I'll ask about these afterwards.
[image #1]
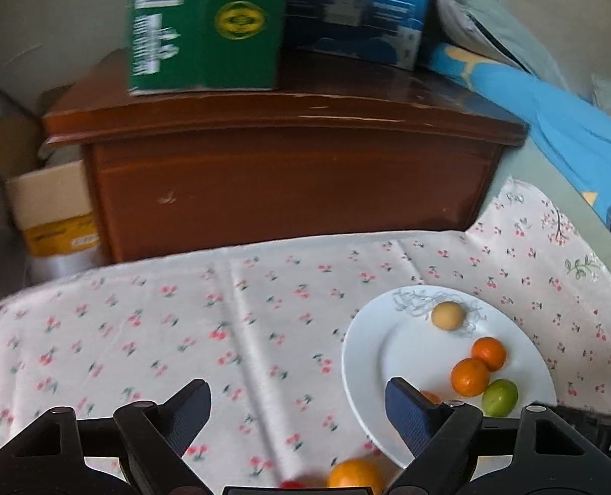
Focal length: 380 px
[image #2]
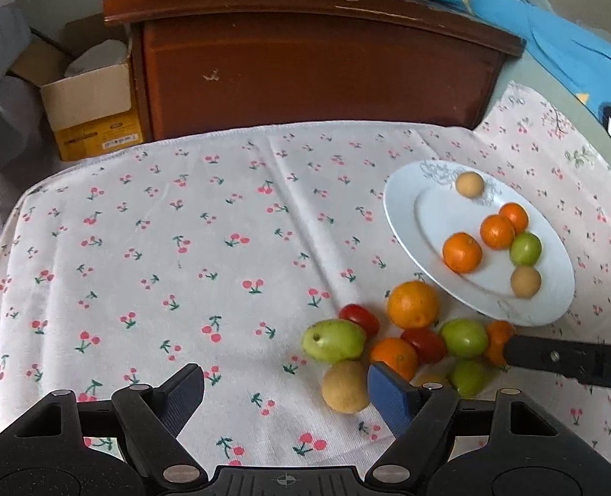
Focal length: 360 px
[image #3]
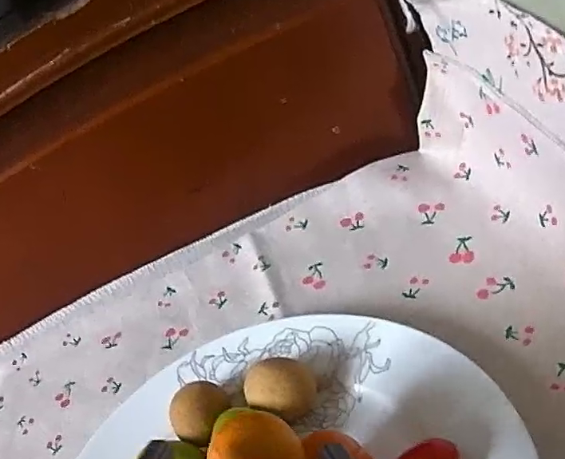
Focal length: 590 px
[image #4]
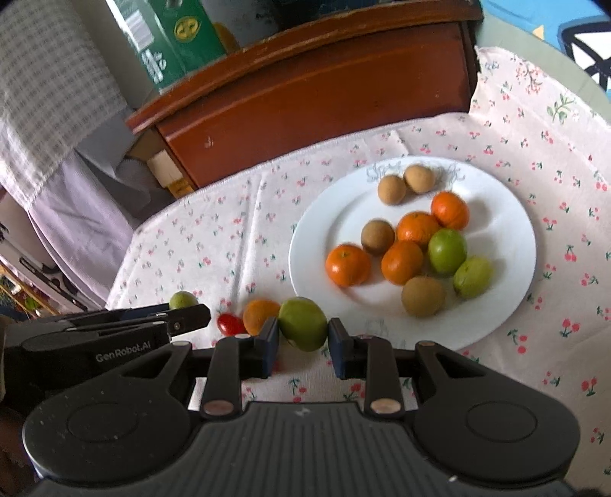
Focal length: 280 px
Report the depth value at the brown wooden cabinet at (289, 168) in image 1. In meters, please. about 0.347 metres
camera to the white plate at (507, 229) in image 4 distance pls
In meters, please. about 0.182 metres
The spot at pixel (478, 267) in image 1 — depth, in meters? about 0.424 metres
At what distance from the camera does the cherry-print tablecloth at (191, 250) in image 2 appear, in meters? about 0.255 metres
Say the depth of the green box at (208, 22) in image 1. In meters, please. about 0.234 metres
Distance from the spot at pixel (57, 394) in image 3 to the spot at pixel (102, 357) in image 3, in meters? about 0.035 metres
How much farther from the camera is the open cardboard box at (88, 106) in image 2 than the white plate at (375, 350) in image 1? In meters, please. 0.084 metres
